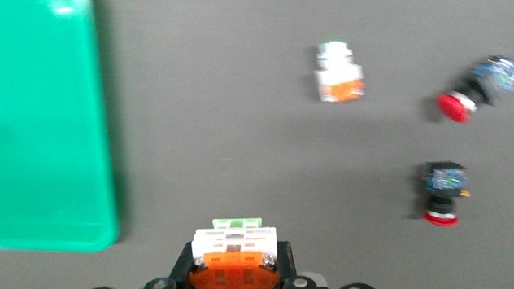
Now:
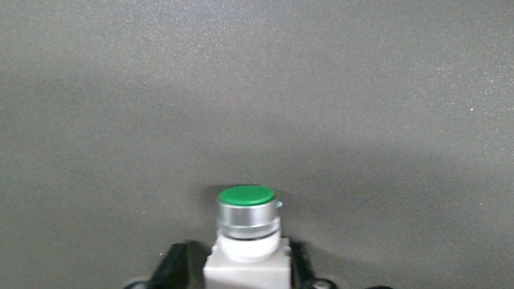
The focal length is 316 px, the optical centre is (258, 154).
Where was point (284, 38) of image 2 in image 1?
out of view
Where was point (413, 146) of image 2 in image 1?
[395, 5]
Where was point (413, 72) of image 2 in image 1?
out of view
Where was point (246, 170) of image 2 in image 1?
[325, 36]
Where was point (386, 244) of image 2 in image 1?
[392, 54]
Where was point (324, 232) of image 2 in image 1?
[364, 56]
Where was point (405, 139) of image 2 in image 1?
[391, 3]
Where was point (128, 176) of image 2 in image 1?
[273, 54]
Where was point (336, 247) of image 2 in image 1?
[371, 62]
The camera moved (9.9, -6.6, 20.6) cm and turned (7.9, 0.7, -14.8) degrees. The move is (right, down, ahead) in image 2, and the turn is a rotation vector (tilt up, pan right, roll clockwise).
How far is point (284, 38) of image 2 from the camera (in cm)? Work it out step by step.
In image 1: out of view, so can't triangulate
Depth by eye ≈ 14.2 cm
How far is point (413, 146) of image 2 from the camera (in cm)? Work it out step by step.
In image 1: (395, 5)
Lens distortion: small
With the camera's turn undone = (395, 5) rotated by (-7.9, -0.7, 14.8) degrees = (411, 92)
Shift in y = 92 − 146 = -54 px
Pixels from centre = 92 − 154 = -62 px
Depth = (focal length × move down − pixels from centre × move ahead) / shift = (316 × (-6.6) − (-62) × 20.6) / (-54) = (-2085.6 − (-1277.2)) / (-54) = -808.4 / (-54) = 15.0 cm
